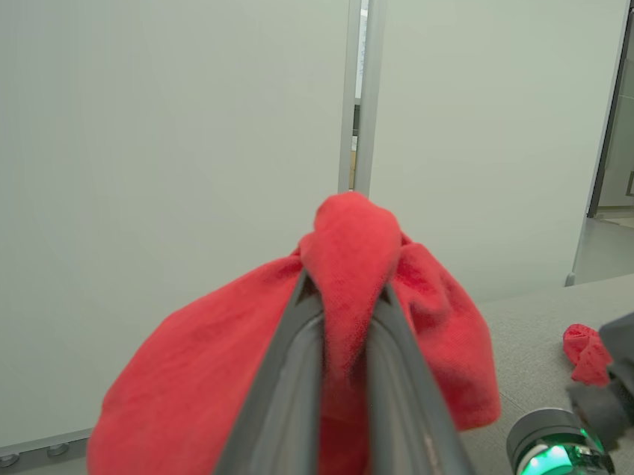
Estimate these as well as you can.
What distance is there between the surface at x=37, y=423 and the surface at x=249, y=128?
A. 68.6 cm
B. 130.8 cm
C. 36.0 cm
A
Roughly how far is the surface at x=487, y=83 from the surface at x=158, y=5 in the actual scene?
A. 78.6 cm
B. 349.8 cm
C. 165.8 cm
A
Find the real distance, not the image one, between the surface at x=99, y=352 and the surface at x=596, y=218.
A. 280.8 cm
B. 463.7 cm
B
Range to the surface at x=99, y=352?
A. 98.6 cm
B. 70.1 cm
B
